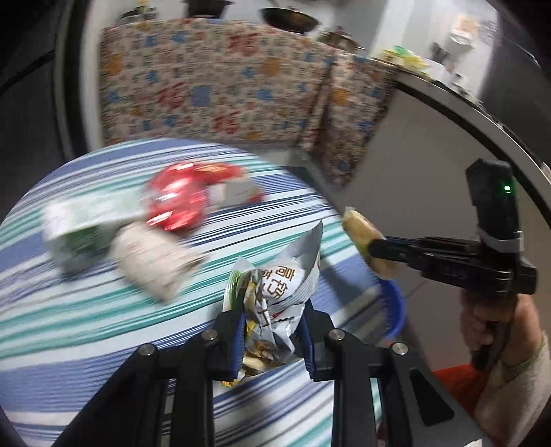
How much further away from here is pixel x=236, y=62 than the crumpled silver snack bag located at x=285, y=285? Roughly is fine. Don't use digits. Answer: Forty-nine centimetres.
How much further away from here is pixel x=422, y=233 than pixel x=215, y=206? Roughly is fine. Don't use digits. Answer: Twenty-eight centimetres.
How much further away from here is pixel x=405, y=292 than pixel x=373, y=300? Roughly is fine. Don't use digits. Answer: Forty centimetres.
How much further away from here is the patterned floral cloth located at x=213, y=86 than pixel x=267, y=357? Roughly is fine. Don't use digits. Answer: Fifty-five centimetres.
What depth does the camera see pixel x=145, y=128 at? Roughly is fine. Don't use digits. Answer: Sixty-six centimetres.
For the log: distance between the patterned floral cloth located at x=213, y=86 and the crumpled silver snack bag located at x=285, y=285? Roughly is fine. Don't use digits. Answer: Eighty-five centimetres.
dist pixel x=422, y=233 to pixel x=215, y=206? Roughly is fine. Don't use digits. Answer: Sixty-four centimetres.
